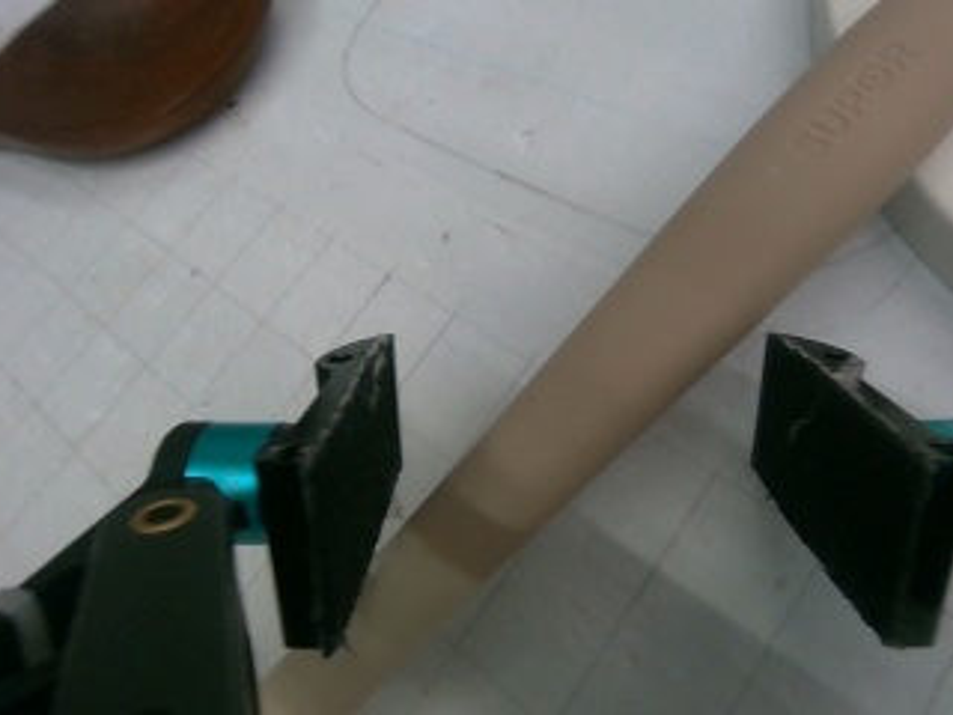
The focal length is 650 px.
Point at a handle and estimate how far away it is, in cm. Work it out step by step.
Location: (853, 126)
Edge pixels: (600, 302), (684, 386)
Apparent span = sqrt((684 - 600)**2 + (386 - 302)**2) = 119 px
True span ~ 1.7 cm
Distance = focal length * true span / apparent span = 650 * 1.7 / 119 = 9.3 cm
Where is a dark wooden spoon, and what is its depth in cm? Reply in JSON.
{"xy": [114, 70], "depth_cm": 18.7}
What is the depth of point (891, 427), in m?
0.063
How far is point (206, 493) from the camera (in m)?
0.065
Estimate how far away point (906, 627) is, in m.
0.065
